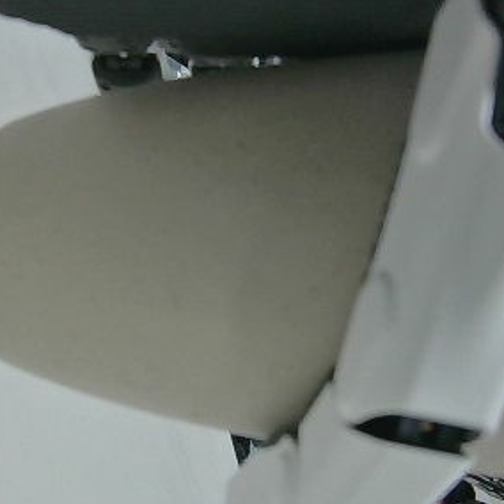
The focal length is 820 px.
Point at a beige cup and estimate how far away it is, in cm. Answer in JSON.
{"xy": [185, 268], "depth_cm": 12.2}
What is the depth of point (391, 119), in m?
0.113
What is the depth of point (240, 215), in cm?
11.9
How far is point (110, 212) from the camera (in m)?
0.129
